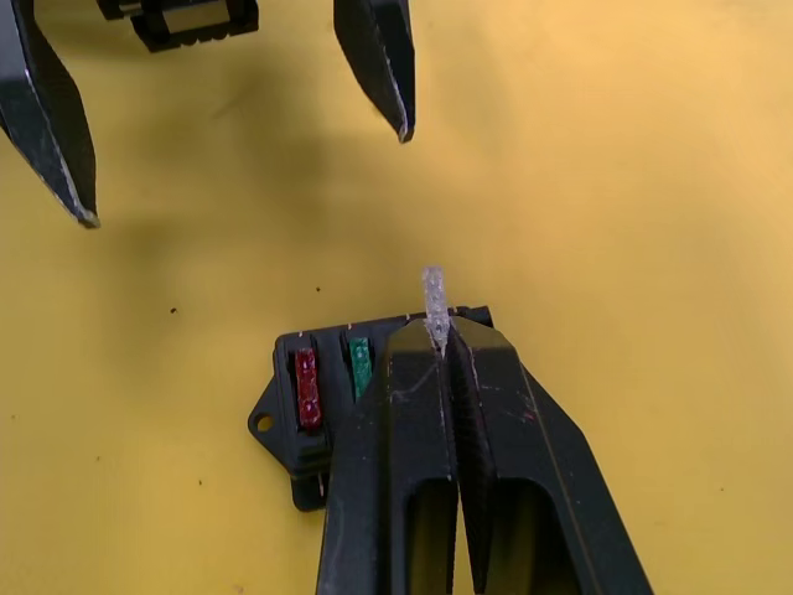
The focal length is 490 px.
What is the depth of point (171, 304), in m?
0.17
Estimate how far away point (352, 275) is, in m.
0.18
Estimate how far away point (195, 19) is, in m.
0.16
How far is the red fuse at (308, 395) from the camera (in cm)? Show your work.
Actual size: about 2.2 cm
Edge pixels: (305, 349), (311, 428)
Size in the image = sqrt((311 - 305)^2 + (428 - 349)^2) = 79 px
Depth = focal length * actual size / size in the image = 490 * 2.2 / 79 = 13.6 cm
